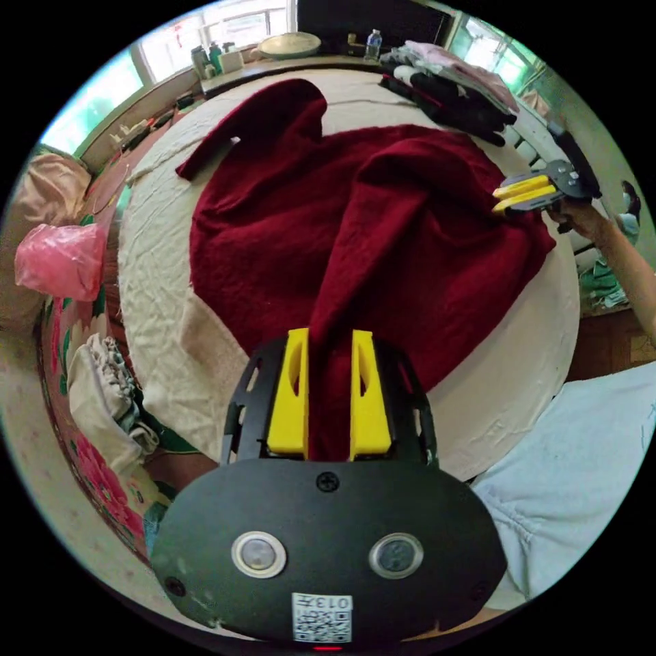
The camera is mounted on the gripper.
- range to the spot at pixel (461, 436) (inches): 8.7
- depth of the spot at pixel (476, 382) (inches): 9.0
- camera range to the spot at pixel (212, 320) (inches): 8.1
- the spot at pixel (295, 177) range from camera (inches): 9.0
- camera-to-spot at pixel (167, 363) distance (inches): 8.2
